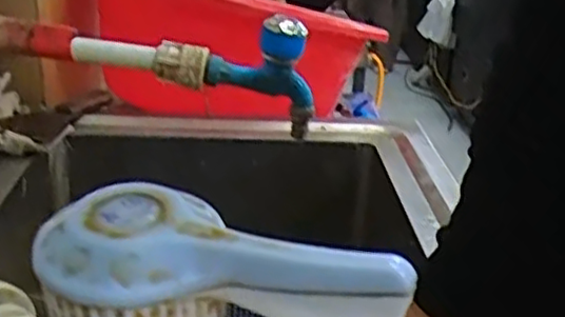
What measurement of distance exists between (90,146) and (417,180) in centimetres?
35.5

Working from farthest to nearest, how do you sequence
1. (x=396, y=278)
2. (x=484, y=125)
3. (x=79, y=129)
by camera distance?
(x=79, y=129) > (x=484, y=125) > (x=396, y=278)

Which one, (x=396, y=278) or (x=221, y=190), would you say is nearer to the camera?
(x=396, y=278)

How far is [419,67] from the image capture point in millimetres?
2743

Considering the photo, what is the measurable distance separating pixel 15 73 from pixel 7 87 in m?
0.02

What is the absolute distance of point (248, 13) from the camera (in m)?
1.24

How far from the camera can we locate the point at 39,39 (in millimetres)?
515

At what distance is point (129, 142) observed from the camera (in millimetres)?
829

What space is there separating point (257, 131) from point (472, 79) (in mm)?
1914

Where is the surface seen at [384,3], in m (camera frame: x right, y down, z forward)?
(0.351, -0.534, 2.516)

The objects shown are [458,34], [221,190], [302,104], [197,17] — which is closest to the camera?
[302,104]

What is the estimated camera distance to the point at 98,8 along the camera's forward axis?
2.765 feet

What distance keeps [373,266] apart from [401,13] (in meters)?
2.62

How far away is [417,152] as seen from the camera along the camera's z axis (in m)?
0.83

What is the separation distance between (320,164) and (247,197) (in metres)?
0.10

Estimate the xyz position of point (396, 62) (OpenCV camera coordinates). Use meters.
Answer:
(0.428, -0.359, 2.725)

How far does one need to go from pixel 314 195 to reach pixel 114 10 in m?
0.33

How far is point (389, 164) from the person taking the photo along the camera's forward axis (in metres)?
0.81

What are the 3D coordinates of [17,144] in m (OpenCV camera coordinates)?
(-0.258, -0.013, 0.721)

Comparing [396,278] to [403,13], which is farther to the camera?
[403,13]

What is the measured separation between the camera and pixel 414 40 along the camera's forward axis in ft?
8.95

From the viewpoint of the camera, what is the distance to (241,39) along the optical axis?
3.939 ft
